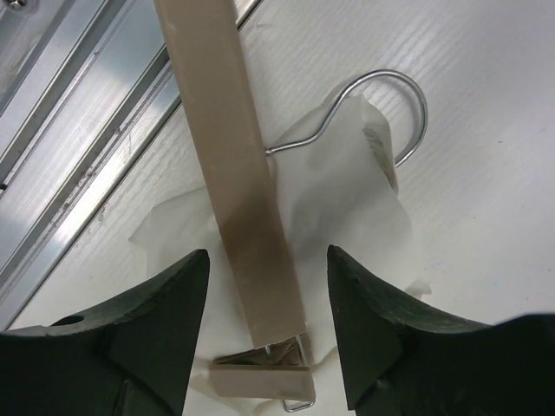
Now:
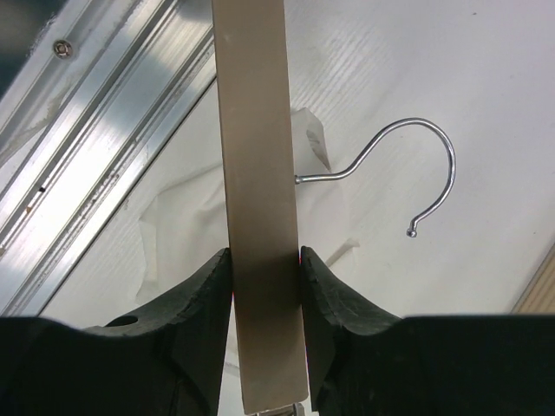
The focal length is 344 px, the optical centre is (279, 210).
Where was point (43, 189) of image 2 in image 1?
[5, 186]
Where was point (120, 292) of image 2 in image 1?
hidden
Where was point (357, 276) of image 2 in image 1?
hidden
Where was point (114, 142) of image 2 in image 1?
[88, 129]
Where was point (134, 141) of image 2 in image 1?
[118, 131]
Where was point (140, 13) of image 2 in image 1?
out of view
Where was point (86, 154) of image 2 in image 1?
[53, 144]
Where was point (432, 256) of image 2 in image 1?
hidden
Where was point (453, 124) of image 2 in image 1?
out of view
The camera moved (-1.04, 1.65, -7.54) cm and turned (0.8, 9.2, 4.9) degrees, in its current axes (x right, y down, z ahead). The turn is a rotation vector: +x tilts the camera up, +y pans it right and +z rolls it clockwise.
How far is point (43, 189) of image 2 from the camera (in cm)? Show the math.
In image 1: (5, 186)
Lens distortion: small
Without the rotation = (5, 186) rotated by (-0.8, -9.2, -4.9) degrees = (-100, 217)
Disparity in x = -100 − 43 = -143 px
Pixels from centre = -100 − 279 = -379 px
Depth = (focal length × move right − pixels from centre × move ahead) ÷ disparity = (344 × (-1.04) − (-379) × (-7.54)) ÷ (-143) = (-357.76 − 2857.66) ÷ (-143) = -3215.42 ÷ (-143) = 22.5 cm
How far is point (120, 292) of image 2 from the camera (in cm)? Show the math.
In image 1: hidden, so can't triangulate
Depth ≈ 24.7 cm
